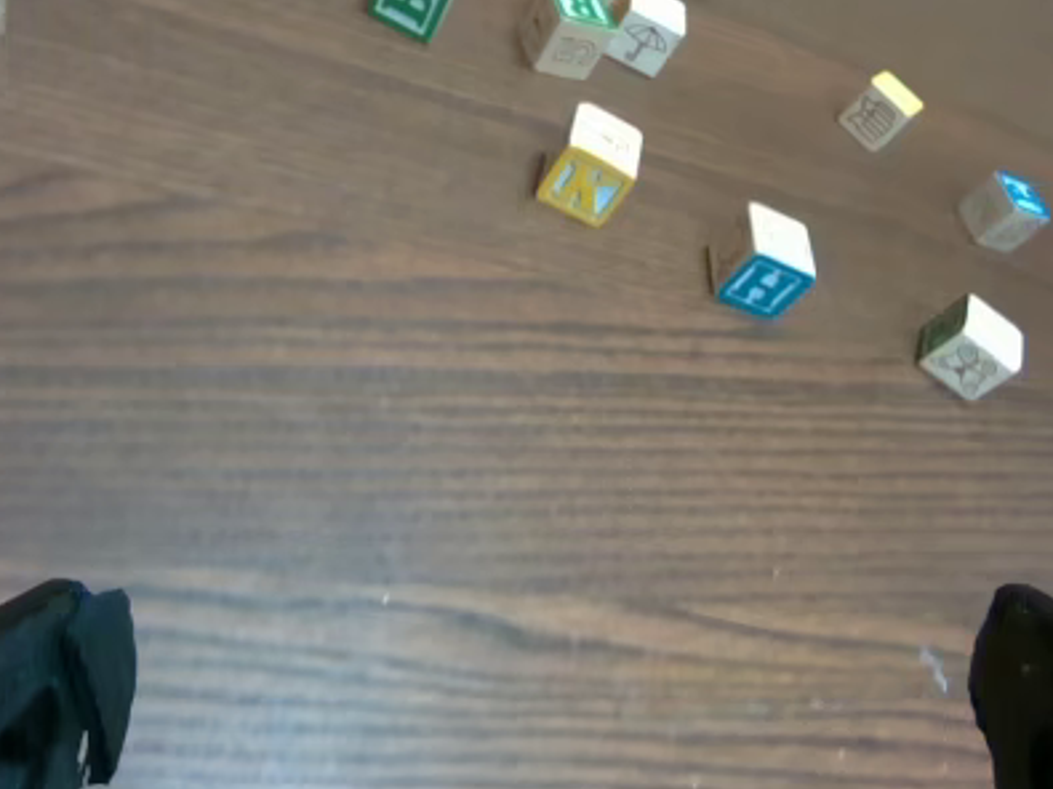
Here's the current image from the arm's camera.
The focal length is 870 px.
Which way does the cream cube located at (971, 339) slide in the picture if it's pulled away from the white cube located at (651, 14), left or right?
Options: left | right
right
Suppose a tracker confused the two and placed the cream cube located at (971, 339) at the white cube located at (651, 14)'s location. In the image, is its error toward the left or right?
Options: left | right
left
